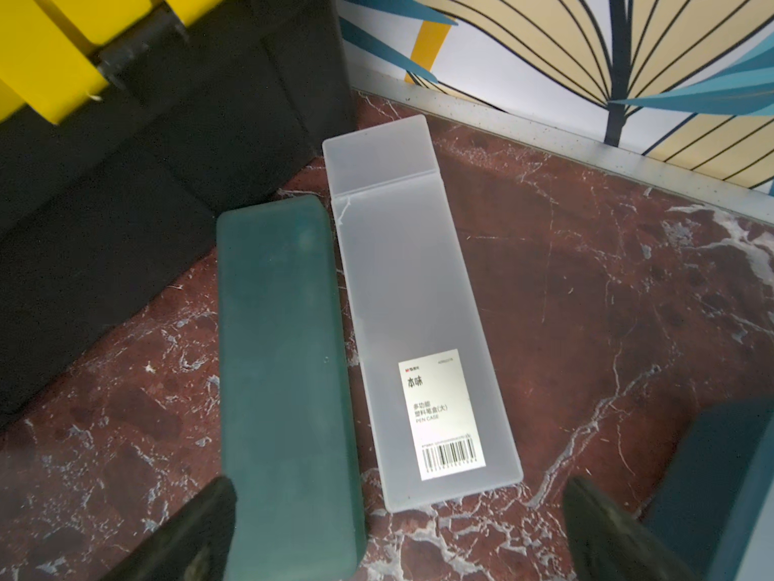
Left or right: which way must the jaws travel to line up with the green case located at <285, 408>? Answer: Left.
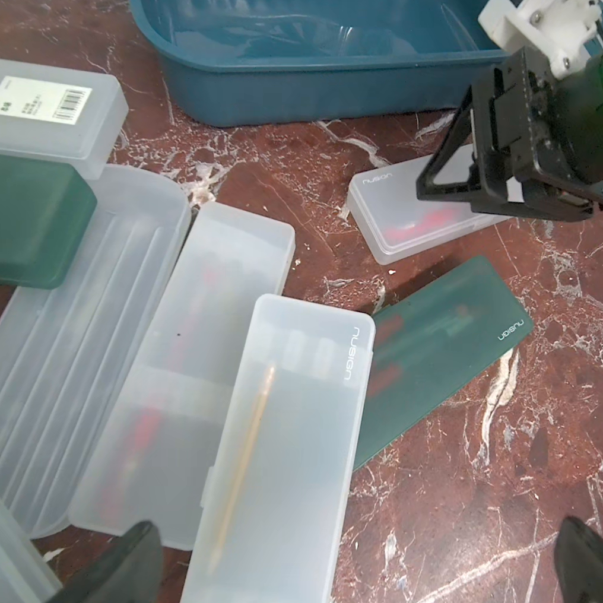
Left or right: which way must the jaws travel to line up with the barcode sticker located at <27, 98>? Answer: Left.
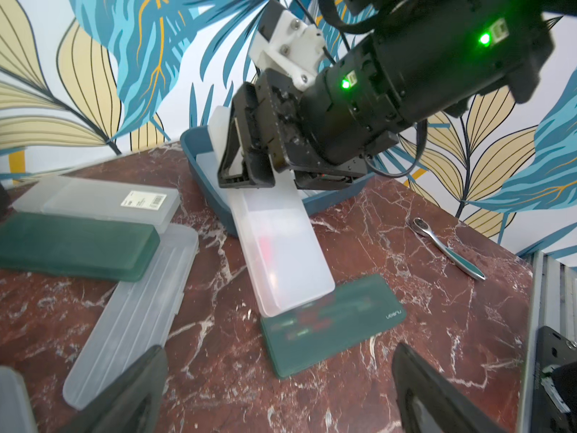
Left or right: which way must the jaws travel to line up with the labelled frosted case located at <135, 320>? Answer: Left.
